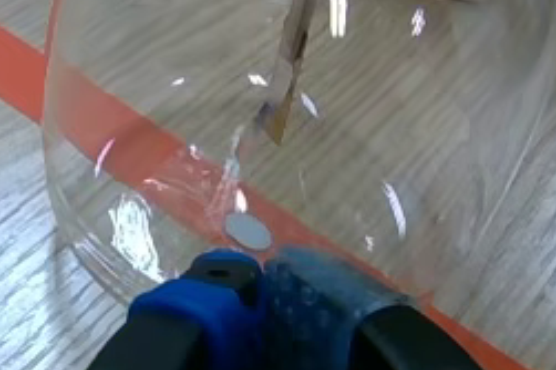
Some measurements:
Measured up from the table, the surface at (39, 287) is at 0 mm.
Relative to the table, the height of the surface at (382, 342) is 74 mm.
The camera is 155 mm above the table.
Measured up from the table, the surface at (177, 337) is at 68 mm.
